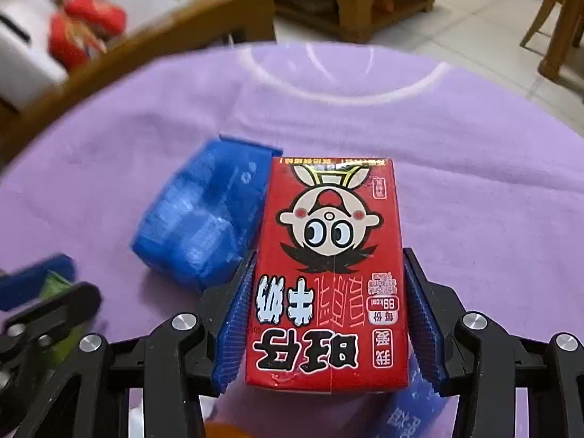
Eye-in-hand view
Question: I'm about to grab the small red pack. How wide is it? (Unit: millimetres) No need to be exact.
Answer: 48 mm

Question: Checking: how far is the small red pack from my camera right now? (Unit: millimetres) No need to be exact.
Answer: 95 mm

